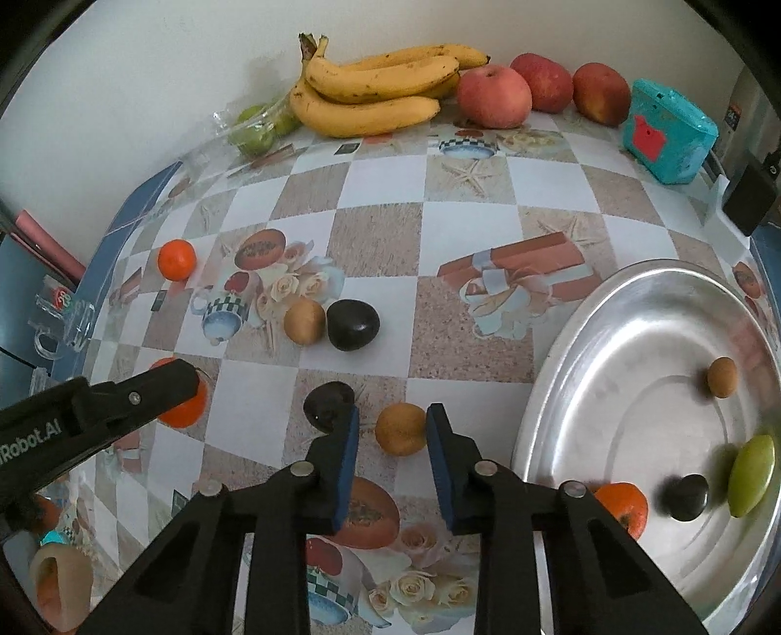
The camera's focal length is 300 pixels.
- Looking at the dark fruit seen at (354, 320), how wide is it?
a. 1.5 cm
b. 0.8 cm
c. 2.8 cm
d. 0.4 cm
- c
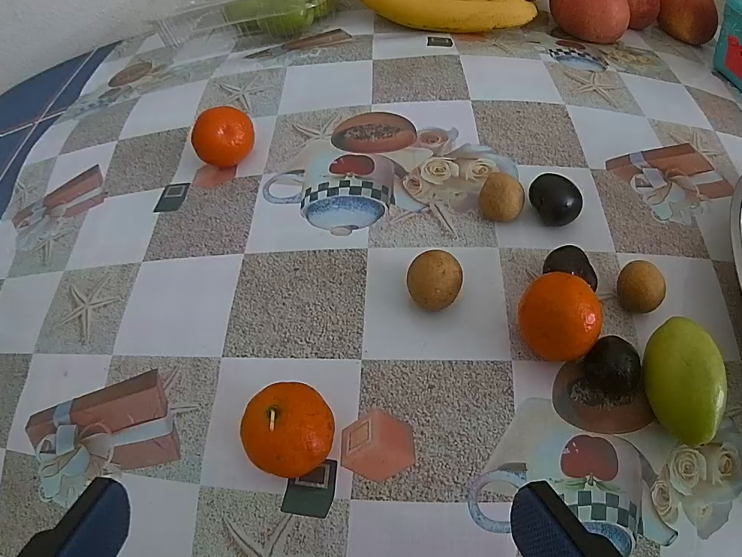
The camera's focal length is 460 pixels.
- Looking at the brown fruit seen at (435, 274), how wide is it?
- 2.4 cm.
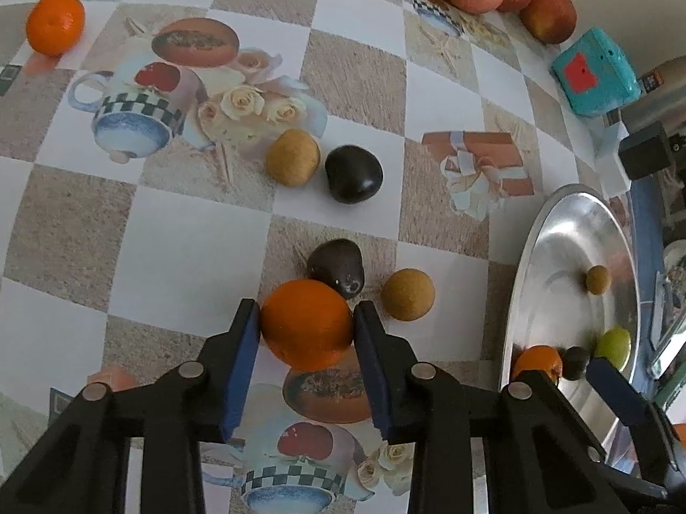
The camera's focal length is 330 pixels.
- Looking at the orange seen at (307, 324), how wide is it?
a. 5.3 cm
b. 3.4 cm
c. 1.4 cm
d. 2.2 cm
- b
